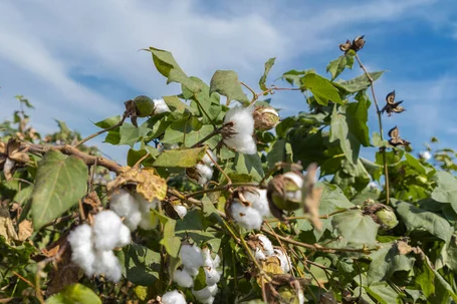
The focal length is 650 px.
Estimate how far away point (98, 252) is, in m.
0.522
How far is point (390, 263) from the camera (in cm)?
70.2
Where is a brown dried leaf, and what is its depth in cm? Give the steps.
Location: (142, 182)
Endpoints: (117, 177), (167, 189)
Size in pixels = sqrt((167 - 117)^2 + (189 - 177)^2) = 51 px
Actual size: about 4.3 cm
Distance = focal length * actual size / size in pixels = 650 * 4.3 / 51 = 54.8 cm
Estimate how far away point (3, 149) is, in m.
0.563
